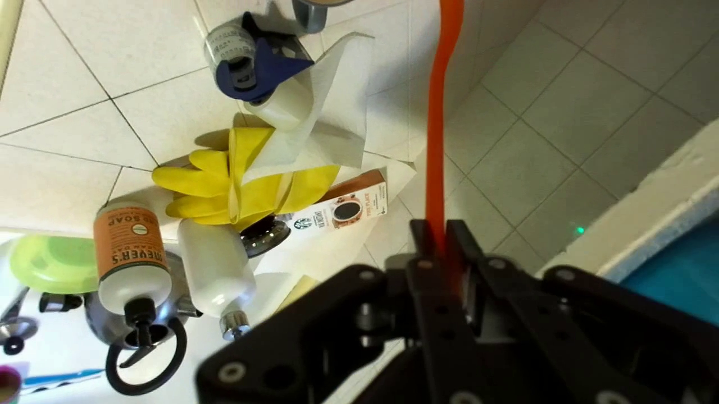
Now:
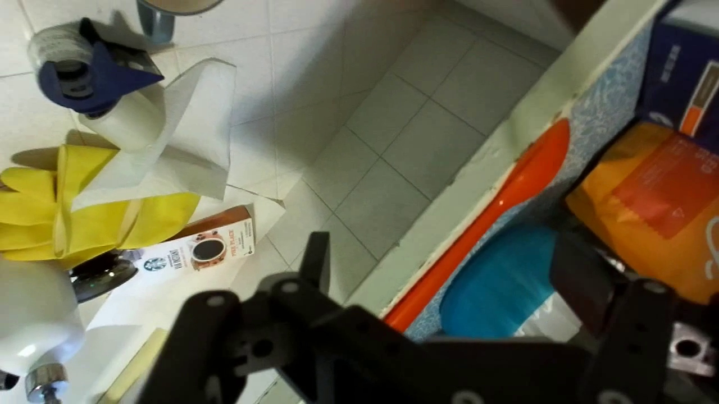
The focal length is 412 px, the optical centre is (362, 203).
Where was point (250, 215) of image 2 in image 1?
[384, 179]
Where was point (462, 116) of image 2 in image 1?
[623, 69]
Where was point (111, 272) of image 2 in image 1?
[271, 233]
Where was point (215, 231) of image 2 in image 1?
[353, 194]
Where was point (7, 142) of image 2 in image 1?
[191, 128]
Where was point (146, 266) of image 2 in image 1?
[295, 225]
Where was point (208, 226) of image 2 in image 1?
[347, 190]
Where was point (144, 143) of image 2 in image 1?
[296, 124]
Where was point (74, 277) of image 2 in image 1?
[243, 236]
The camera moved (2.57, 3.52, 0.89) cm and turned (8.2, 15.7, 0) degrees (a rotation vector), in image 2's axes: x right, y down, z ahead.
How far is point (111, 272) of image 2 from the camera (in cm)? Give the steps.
Same point in image 1: (271, 233)
Lens distortion: small
With the camera's turn undone = (271, 233) rotated by (-8.2, -15.7, 0) degrees = (138, 300)
Parallax in y = 300 − 272 = 28 px
Pixels from centre = 300 − 203 = 97 px
Depth = (focal length × move down − pixels from centre × move ahead) / parallax = (412 × 3.52 − 97 × 0.89) / 28 = (1450.24 − 86.33) / 28 = 1363.91 / 28 = 48.7 cm
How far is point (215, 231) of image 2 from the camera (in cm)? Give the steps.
Same point in image 1: (353, 194)
Lens distortion: small
With the camera's turn undone = (353, 194) rotated by (-8.2, -15.7, 0) degrees = (236, 255)
Parallax in y = 255 − 231 = 24 px
Pixels from centre = 255 − 203 = 52 px
Depth = (focal length × move down − pixels from centre × move ahead) / parallax = (412 × 3.52 − 52 × 0.89) / 24 = (1450.24 − 46.28) / 24 = 1403.96 / 24 = 58.5 cm
